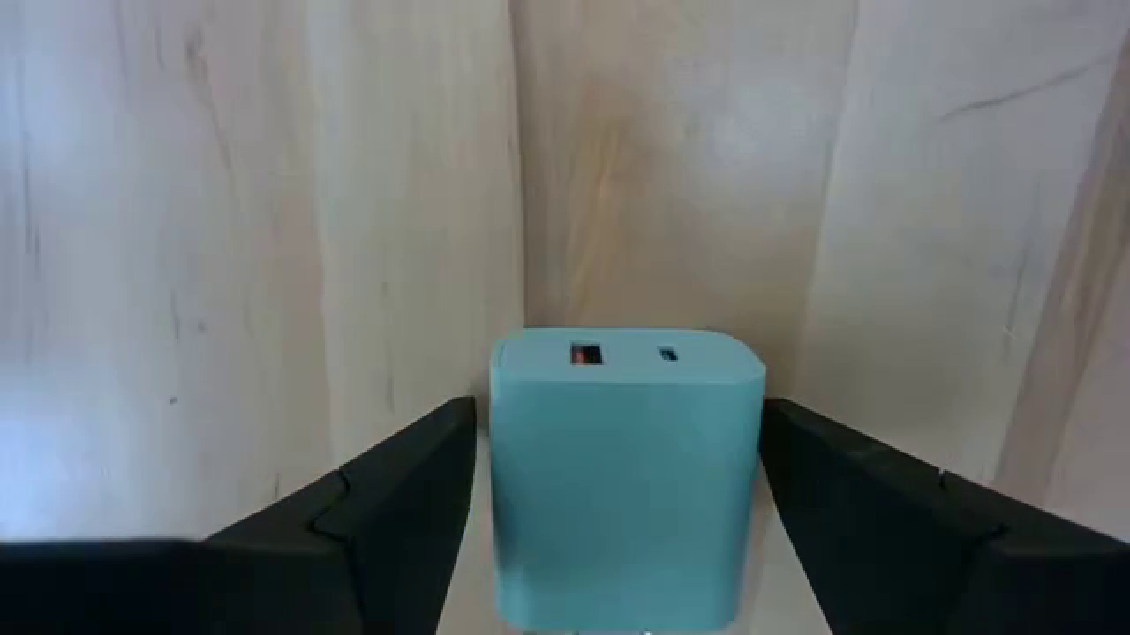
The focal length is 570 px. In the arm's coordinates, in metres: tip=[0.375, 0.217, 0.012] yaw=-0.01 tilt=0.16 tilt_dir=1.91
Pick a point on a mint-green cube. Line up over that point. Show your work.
Mint-green cube: pixel (622, 475)
Where the gripper would land: (622, 422)
Error right in the picture ≈ 0.000 m
Error up in the picture ≈ 0.001 m
Picture right, in the arm's axes = (cos(yaw), sin(yaw)) = (cos(-0.01), sin(-0.01)) = (1.000, -0.010)
Picture up, in the arm's axes = (-sin(yaw), cos(yaw)) = (0.010, 1.000)
Move = error right × picture right + error up × picture up = 0.000 × (1.000, -0.010) + 0.001 × (0.010, 1.000) = (0.000, 0.001) m
New position = tip + move = (0.375, 0.217) + (0.000, 0.001) = (0.375, 0.218) m
Distance to move = √(0.000² + 0.001²) = 0.001 m
Lined up to begin with (within 0.02 m)? 0.001 < 0.02, so yes
